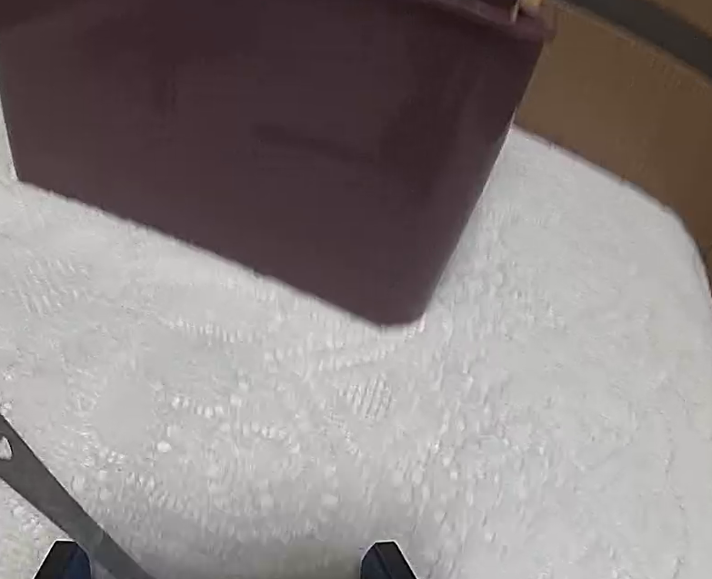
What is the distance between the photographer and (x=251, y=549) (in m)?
0.119

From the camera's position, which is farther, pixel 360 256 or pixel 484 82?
pixel 360 256

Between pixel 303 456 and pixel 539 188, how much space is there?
0.216m

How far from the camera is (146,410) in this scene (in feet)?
0.460

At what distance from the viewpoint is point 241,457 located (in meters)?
0.137

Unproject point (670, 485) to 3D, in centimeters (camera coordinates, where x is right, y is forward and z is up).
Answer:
(11.6, 16.9, -6.0)

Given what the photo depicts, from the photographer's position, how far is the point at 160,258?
185 mm

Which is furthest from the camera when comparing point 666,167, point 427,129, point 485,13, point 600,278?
point 666,167

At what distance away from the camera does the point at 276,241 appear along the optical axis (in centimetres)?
17.8

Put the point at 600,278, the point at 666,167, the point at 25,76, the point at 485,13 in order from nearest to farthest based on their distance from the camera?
the point at 485,13 < the point at 25,76 < the point at 600,278 < the point at 666,167

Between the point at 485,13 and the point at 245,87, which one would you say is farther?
the point at 245,87

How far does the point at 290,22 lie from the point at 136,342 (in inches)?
3.98

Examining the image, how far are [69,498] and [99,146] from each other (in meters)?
0.122

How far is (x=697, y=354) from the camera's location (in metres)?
0.230

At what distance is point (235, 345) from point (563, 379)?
0.375 ft

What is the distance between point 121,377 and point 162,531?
1.91 inches

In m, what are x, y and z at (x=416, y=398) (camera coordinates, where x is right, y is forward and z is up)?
(0.019, 0.166, -0.032)

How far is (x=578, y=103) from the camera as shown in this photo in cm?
33.5

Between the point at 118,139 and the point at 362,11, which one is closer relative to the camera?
the point at 362,11

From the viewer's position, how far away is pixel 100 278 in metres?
0.172

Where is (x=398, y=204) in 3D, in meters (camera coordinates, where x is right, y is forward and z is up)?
(0.012, 0.156, 0.024)

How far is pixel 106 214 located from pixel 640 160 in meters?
0.331

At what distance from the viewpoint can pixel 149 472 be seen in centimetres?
12.7
